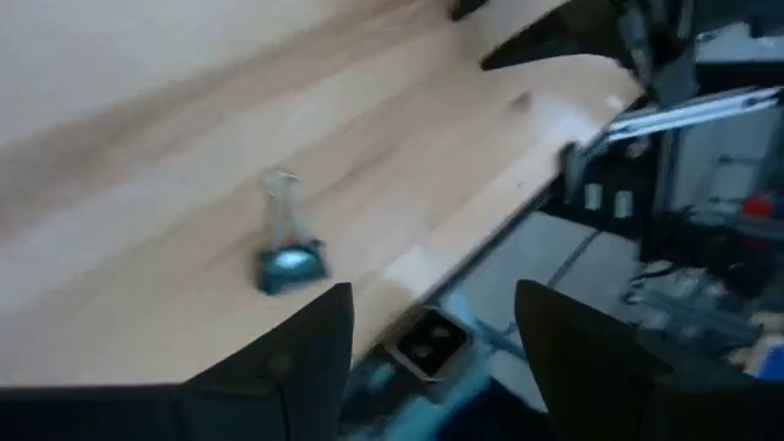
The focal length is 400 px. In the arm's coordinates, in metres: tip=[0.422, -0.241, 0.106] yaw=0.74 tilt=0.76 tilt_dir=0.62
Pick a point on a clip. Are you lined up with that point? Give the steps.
Clip: at (286, 245)
Going straight down, the gripper lands at: (261, 197)
Offset right in the picture ~ 0.008 m
Offset up in the picture ~ -0.027 m
Picture right, in the arm's axes = (cos(yaw), sin(yaw)) = (cos(0.74), sin(0.74)) = (0.738, 0.674)
Picture up, in the arm's axes = (-sin(yaw), cos(yaw)) = (-0.674, 0.738)
Move = offset right * picture right + offset up * picture up = 0.008 * (0.738, 0.674) + (-0.027) * (-0.674, 0.738) = (0.024, -0.015) m
Goal = tip + move = (0.422, -0.241) + (0.024, -0.015) = (0.446, -0.256) m
Length of the move = sqrt(0.024**2 + (-0.015)**2) = 0.028 m
Lined up (within 0.02 m)? 0.028 >= 0.02, so no
